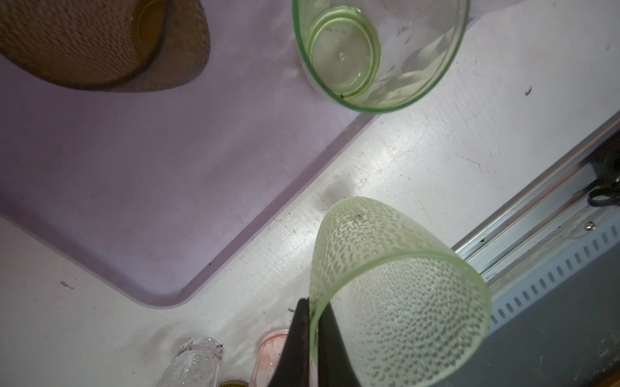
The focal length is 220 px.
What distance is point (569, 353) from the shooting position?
287 millimetres

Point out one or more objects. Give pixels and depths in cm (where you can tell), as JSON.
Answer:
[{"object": "tray", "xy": [134, 168], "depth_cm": 16.6}, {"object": "dimpled glass", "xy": [396, 294]}]

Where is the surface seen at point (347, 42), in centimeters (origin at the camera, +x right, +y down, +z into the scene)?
(2.6, -10.0, 15.6)

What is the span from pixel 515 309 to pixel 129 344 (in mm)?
424

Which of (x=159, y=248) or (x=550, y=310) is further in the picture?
(x=550, y=310)

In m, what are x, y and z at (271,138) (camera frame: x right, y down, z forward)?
(-0.031, -0.038, 0.170)

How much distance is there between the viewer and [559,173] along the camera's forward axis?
0.694 feet

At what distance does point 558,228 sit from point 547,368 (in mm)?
205

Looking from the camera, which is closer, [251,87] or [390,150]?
[251,87]

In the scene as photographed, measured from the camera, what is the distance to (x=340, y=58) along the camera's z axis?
15.8 centimetres

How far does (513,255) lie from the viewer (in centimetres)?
23.5

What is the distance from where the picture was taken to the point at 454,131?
18.8 centimetres

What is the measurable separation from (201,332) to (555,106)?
1.268ft

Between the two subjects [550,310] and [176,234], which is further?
[550,310]

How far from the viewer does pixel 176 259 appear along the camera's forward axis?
191 mm

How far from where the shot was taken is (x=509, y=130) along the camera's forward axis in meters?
0.193

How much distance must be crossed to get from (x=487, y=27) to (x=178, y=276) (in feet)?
1.048

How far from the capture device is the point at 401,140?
0.185 meters
